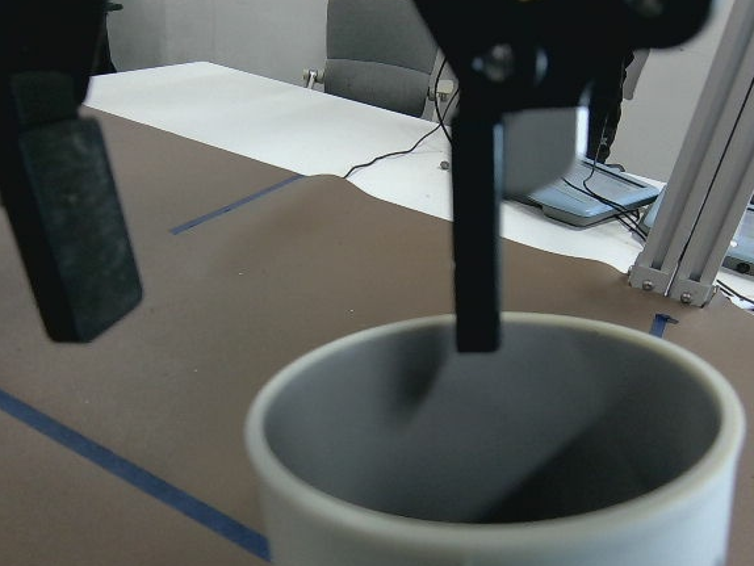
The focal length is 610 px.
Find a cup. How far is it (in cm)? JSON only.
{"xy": [544, 479], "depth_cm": 15.1}
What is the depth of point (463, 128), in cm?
10.9
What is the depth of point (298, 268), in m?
0.506
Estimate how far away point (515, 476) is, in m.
0.153
